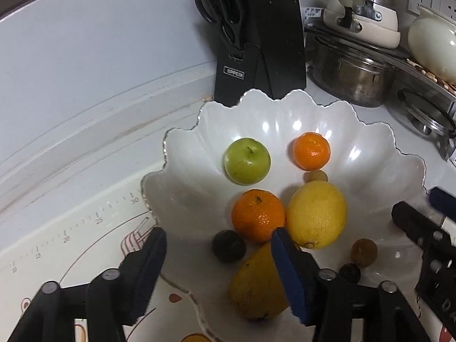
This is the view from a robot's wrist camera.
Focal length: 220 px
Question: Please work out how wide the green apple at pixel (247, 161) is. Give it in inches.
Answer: ~1.9 in

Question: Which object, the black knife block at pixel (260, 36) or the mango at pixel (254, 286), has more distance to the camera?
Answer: the black knife block

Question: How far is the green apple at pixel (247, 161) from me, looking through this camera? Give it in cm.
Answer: ~21.6 cm

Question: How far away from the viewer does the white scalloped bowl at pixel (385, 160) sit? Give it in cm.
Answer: ~21.5 cm

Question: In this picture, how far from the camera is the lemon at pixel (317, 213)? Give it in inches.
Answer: ~6.3 in

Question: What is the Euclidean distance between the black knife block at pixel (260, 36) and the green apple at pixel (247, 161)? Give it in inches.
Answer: ~6.7 in

